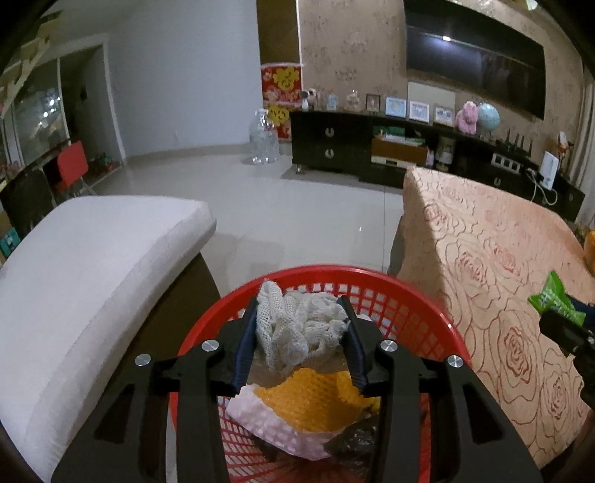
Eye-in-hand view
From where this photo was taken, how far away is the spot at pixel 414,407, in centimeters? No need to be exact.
The spot at pixel 414,407 sits about 5 centimeters away.
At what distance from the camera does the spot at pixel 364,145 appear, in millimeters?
I'd say 1261 millimeters.
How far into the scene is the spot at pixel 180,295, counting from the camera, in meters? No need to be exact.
0.40 meters or so.
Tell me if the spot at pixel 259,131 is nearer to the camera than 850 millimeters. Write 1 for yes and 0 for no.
0
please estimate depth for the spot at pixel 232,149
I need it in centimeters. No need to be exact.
Somewhere near 199 centimeters.
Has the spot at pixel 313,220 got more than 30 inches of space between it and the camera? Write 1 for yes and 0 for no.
1
